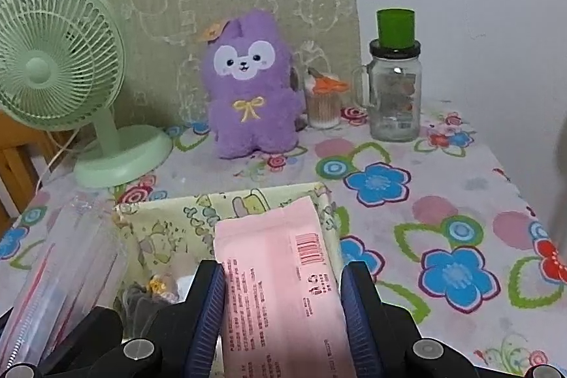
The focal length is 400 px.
The purple plush toy near x=254, y=106 doesn't move. Which direction in the frame, up or down, does the flowery cloth near x=450, y=241 have to travel to reach it?
up
The flowery cloth near x=450, y=241 stays put; if you carried the purple plush toy near x=254, y=106 there, would you move it right or left across the image?
right
In this gripper camera view, is the purple plush toy near x=254, y=106 too wide to fit between fingers that open to 5 centimetres? Return a boolean.
true
Versus the flowery cloth near x=450, y=241, is the barcode near x=309, y=250 further right or further left in the image?
left
Which is it for the barcode near x=309, y=250 to reach the purple plush toy near x=254, y=106: farther from the camera, or closer to it?
farther
If the barcode near x=309, y=250 were pushed to the flowery cloth near x=450, y=241, would it move closer to the viewer or farther from the viewer?
farther
The purple plush toy near x=254, y=106 doesn't move. Which direction in the frame, up or down, does the barcode near x=309, y=250 have to travel to reach it?
up
